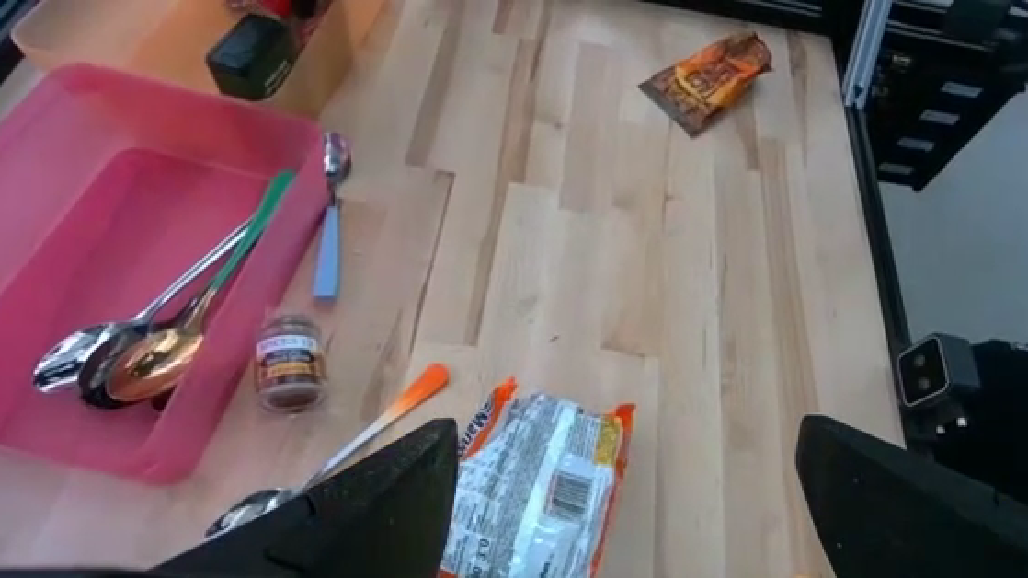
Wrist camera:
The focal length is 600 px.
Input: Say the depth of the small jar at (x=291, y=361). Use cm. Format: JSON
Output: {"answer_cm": 35.6}
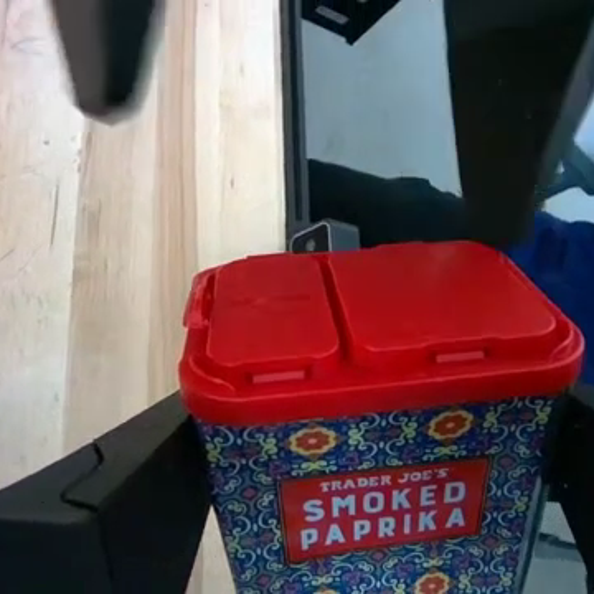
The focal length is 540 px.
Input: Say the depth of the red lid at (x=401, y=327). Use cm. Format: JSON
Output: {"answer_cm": 8.7}
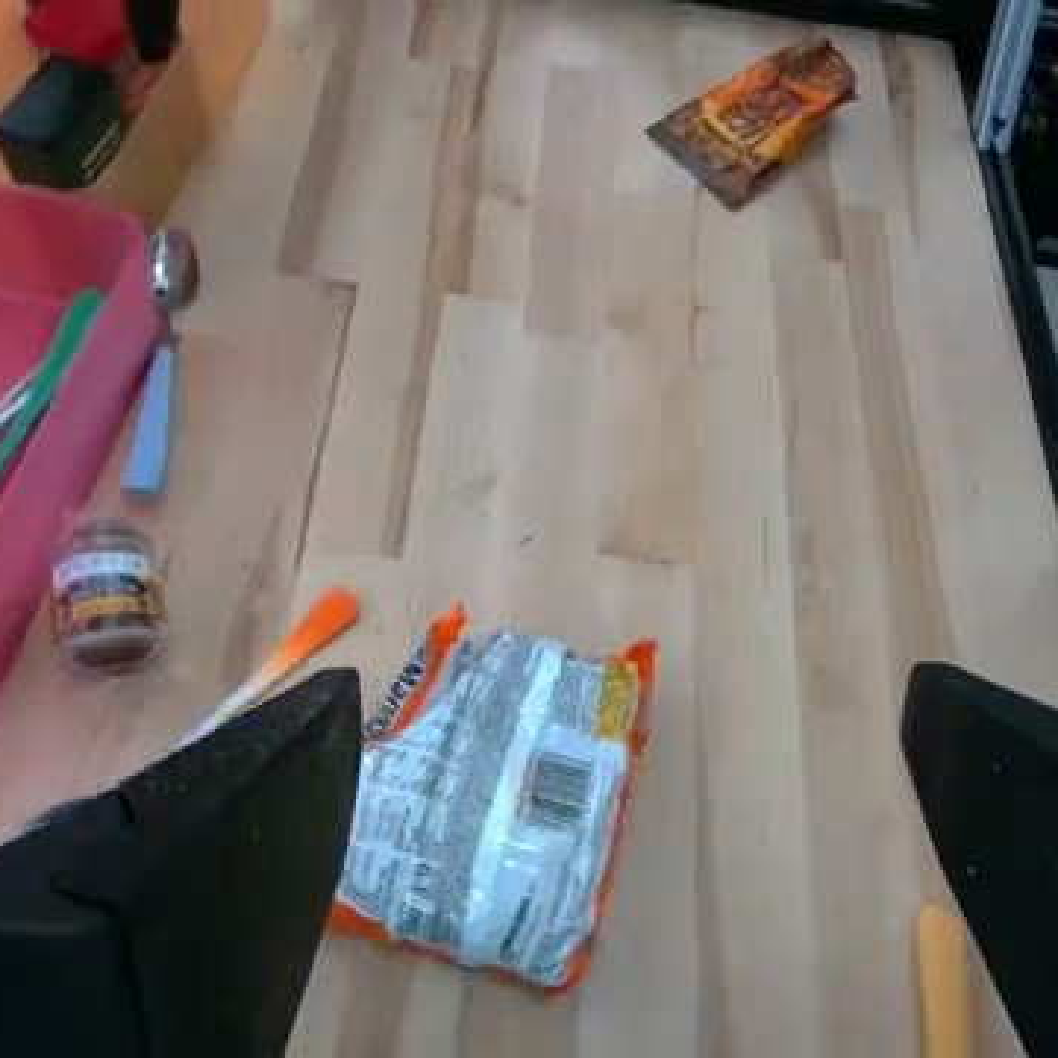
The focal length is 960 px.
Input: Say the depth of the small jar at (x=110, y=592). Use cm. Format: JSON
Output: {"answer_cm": 35.9}
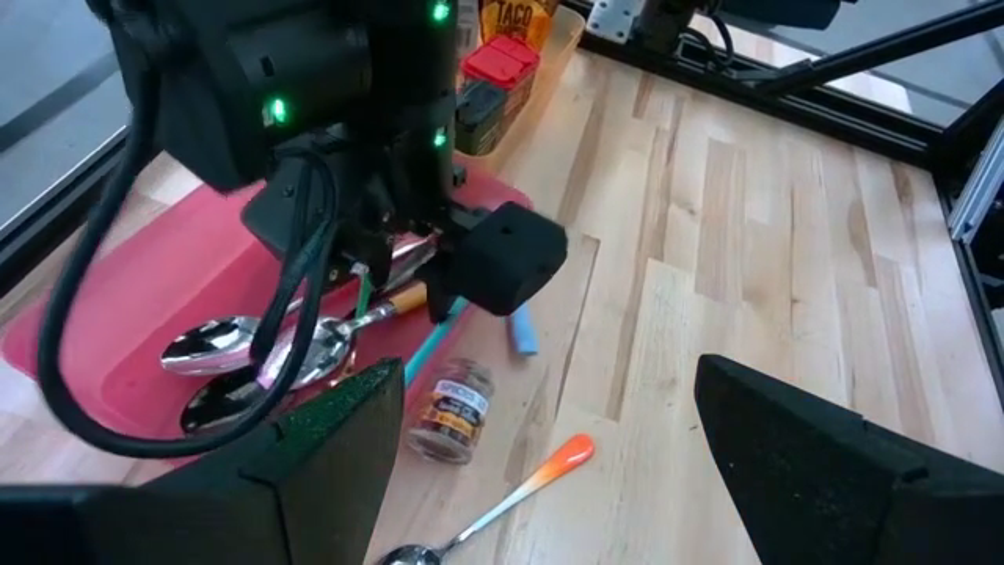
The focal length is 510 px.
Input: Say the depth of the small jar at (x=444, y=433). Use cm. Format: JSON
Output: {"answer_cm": 28.8}
